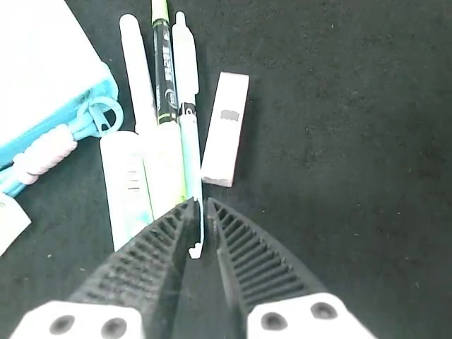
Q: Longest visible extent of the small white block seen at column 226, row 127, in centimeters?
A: 6.3cm
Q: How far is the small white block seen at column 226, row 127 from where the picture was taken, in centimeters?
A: 16.9cm
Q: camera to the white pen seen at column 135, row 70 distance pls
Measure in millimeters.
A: 177mm
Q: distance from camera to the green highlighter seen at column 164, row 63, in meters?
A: 0.178m
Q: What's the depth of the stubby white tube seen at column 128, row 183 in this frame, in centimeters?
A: 15.7cm
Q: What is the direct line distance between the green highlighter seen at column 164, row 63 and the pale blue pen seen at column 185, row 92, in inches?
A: 0.8in
